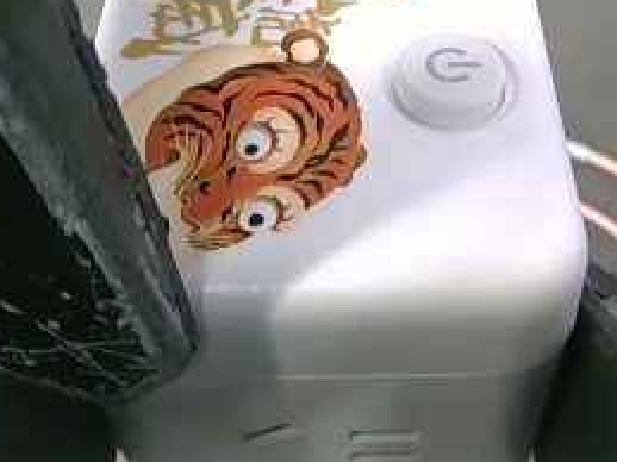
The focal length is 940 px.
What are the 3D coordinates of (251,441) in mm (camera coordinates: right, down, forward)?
(-7, 25, 116)

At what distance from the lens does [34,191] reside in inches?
2.61

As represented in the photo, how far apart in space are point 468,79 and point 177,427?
5.3cm

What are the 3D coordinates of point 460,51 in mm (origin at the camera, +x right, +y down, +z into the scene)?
(18, -21, 105)

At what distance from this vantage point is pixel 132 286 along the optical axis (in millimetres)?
80

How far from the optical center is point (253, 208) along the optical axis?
9.7cm

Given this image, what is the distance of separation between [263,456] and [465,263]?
0.041 metres

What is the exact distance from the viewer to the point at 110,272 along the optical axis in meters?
0.077

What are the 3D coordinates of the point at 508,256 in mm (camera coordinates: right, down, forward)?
(20, 2, 93)

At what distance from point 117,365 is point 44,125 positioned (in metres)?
0.034

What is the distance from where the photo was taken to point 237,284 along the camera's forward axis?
0.306ft

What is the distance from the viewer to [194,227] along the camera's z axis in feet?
0.315

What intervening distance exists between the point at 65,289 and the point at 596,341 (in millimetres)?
58

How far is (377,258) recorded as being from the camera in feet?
0.305

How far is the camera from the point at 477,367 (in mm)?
101

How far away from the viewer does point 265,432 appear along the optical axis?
11.4cm

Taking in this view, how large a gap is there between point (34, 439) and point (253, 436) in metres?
0.026

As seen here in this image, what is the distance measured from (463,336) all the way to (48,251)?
0.043 m
